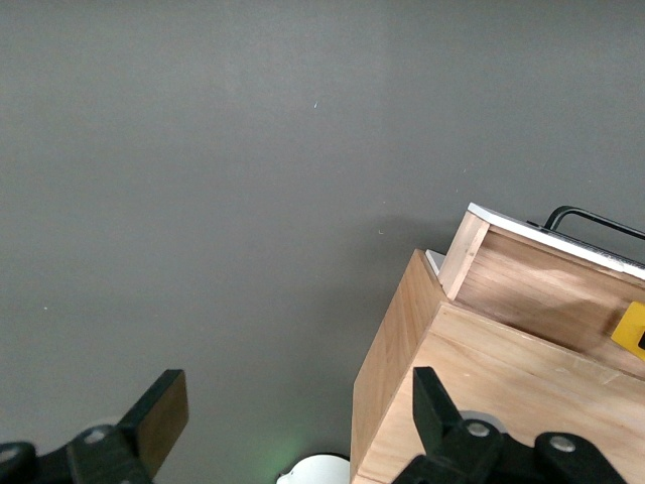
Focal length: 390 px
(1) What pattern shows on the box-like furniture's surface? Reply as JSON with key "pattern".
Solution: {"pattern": "wood grain"}
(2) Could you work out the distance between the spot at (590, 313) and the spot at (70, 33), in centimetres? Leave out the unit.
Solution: 78.4
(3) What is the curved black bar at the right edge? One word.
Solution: Handle
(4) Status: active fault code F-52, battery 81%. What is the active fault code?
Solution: The active fault code is F-52.
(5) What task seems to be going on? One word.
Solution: Manipulation
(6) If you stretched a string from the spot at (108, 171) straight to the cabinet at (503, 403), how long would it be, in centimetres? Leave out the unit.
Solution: 62.7
